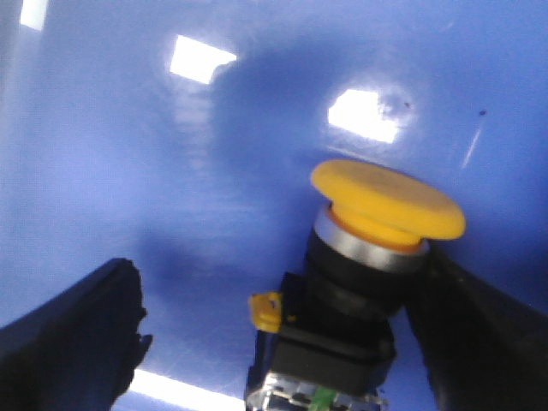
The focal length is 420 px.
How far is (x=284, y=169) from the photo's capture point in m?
0.13

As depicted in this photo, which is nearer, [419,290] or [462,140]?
[419,290]

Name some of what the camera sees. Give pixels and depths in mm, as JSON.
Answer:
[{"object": "button", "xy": [387, 201], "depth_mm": 98}]

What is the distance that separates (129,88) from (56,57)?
0.02 m

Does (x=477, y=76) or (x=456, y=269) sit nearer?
(x=456, y=269)

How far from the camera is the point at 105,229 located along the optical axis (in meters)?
0.14

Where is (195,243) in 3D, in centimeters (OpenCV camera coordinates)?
(-2.6, 1.9, 13.8)

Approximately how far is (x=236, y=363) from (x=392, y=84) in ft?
0.35

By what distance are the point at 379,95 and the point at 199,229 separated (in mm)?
70

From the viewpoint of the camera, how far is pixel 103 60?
128mm

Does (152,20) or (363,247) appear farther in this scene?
(152,20)

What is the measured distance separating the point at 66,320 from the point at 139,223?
0.06 m

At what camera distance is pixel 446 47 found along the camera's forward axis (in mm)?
124

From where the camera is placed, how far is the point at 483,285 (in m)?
0.09

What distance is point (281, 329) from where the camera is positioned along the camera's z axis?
10.3 centimetres

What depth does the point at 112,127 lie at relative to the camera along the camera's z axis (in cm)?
13.2

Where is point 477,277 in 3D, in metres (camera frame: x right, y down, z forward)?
(0.043, 0.019, 0.090)

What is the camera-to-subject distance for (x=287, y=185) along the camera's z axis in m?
0.13
